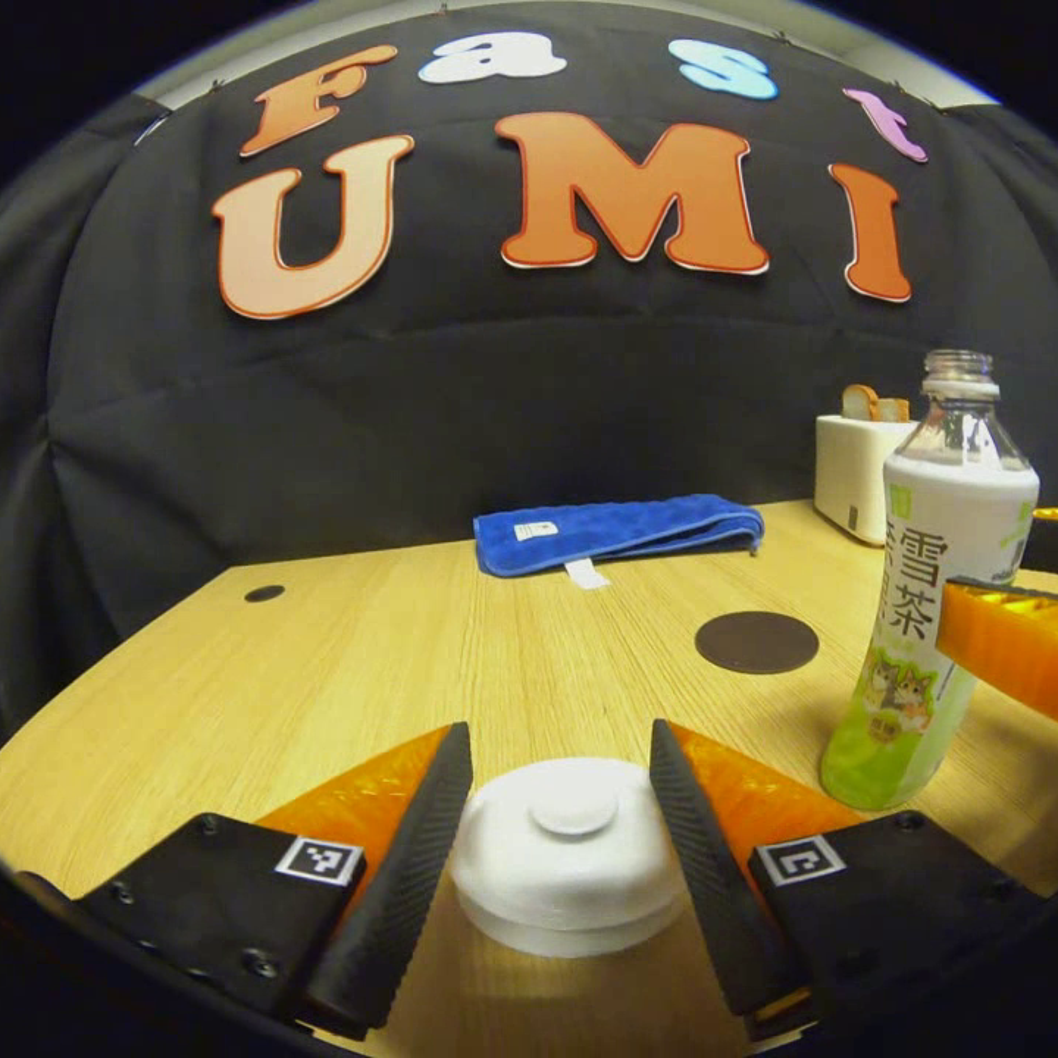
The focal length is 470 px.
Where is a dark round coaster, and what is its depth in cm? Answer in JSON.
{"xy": [757, 644], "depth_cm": 33.6}
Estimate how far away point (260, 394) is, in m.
0.540
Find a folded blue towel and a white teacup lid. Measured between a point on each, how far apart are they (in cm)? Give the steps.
Folded blue towel: at (620, 532), depth ≈ 58.6 cm
White teacup lid: at (569, 860), depth ≈ 10.3 cm
Difference in the image plane ≈ 13.5 cm
Depth difference = 58.6 − 10.3 = 48.3 cm
Total distance = √(difference in the image plane² + depth difference²) = √(13.5² + 48.3²) = 50.2 cm
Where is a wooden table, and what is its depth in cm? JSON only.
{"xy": [378, 663], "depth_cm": 37.1}
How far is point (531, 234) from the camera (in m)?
0.496
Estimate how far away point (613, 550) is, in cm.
56.5
